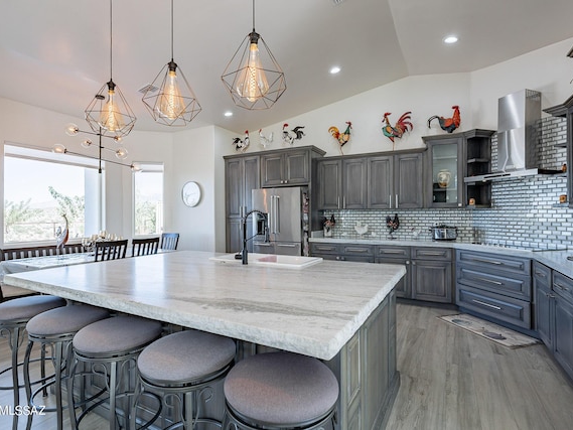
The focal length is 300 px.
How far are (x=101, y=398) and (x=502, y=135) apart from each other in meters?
4.77

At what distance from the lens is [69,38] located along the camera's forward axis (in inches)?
112

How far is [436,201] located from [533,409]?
2794 mm

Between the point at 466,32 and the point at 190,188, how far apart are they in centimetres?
466

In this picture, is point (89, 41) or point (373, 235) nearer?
point (89, 41)

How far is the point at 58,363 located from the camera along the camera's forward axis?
155 cm

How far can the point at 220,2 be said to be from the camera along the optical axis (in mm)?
2694

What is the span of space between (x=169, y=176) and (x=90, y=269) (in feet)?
13.2

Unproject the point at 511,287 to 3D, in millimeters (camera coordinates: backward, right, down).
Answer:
(-3295, 2433, 787)

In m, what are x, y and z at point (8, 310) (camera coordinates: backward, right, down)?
(-1.78, -1.70, 0.58)

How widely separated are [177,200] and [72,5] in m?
3.59

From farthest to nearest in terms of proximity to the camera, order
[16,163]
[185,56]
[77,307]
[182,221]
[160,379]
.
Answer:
1. [182,221]
2. [16,163]
3. [185,56]
4. [77,307]
5. [160,379]

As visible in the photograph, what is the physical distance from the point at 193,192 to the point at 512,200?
4.88m

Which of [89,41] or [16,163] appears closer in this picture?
[89,41]

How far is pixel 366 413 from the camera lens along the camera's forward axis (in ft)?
4.81

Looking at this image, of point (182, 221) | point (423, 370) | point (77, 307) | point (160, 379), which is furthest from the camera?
point (182, 221)

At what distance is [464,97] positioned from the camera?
4416 mm

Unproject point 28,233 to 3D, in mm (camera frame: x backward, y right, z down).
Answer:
(-4347, -3834, 269)

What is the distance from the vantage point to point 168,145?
18.8 feet

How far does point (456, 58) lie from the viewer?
4053 millimetres

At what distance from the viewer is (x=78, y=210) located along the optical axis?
4983mm

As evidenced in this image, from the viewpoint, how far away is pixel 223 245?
5552 millimetres

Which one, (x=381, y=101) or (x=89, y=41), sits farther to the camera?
(x=381, y=101)
